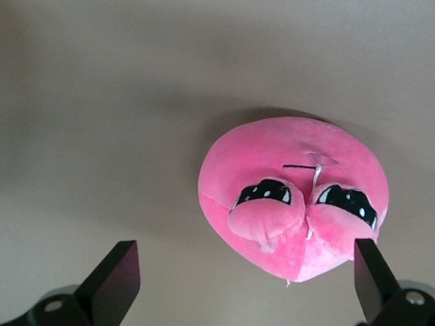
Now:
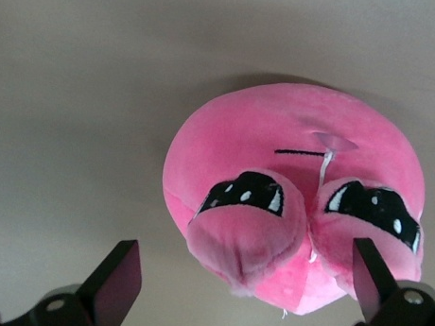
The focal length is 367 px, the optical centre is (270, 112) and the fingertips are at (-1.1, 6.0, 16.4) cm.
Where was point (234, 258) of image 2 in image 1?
[262, 230]
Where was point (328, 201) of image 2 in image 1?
[319, 197]
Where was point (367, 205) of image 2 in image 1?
[343, 199]
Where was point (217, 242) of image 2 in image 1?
[251, 221]
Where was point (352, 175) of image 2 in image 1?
[334, 181]
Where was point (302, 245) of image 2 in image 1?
[301, 227]
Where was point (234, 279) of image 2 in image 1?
[263, 242]
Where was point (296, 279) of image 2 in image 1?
[297, 253]
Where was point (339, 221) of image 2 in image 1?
[325, 209]
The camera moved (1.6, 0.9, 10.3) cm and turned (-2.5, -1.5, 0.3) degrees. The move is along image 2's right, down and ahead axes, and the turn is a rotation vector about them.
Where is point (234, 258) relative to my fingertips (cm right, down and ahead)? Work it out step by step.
Same point in image 1: (262, 230)
Lens distortion: small
Corrected for the turn = (262, 230) rotated by (2.5, 1.5, -0.3) degrees = (272, 213)
Shift in y = 213 − 258 = -45 px
Pixels from centre = 213 − 112 = 101 px
Depth = (focal length × move down − pixels from centre × move ahead) / shift = (367 × 0.9 − 101 × 10.3) / (-45) = (330.3 − 1040.3) / (-45) = -710 / (-45) = 15.8 cm
Right of the camera = (x − centre x) × depth / focal length = (234 − 270) × 15.8 / 367 = -1.5 cm
Down from the camera = (y − centre y) × depth / focal length = (258 − 112) × 15.8 / 367 = 6.3 cm
From the fingertips = (right, down, depth) − fingertips = (-1.5, 6.3, 15.8) − (-1.1, 6.0, 16.4) = (-0.4, 0.3, -0.6) cm
Between the fingers? yes
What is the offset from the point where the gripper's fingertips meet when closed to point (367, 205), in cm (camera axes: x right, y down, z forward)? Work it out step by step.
Same point in image 1: (343, 199)
Lens distortion: small
Corrected for the turn = (343, 199) rotated by (2.5, 1.5, -0.3) degrees = (353, 182)
Shift in y = 182 − 205 = -23 px
Pixels from centre = 182 − 112 = 70 px
Depth = (focal length × move down − pixels from centre × move ahead) / shift = (367 × 0.9 − 70 × 10.3) / (-23) = (330.3 − 721) / (-23) = -390.7 / (-23) = 17.0 cm
Right of the camera = (x − centre x) × depth / focal length = (367 − 270) × 17.0 / 367 = 4.5 cm
Down from the camera = (y − centre y) × depth / focal length = (205 − 112) × 17.0 / 367 = 4.3 cm
From the fingertips = (right, down, depth) − fingertips = (4.5, 4.3, 17.0) − (-1.1, 6.0, 16.4) = (5.6, -1.7, 0.6) cm
Between the fingers? no
